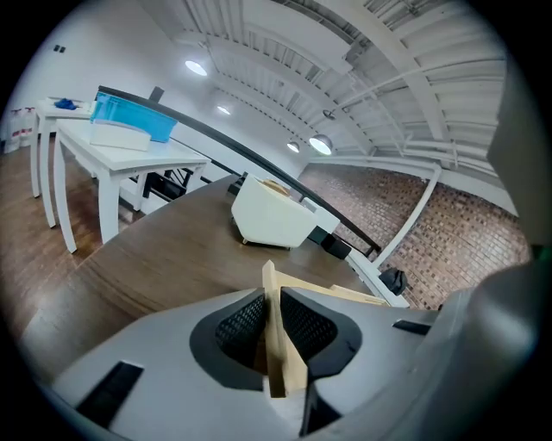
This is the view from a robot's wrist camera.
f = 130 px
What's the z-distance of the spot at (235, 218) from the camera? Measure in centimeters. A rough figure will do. About 31 cm.
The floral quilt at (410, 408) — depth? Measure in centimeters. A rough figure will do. I can't see the floral quilt here.
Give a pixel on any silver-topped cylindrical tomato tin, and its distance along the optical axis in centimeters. I can't tell, because I don't see any silver-topped cylindrical tomato tin.
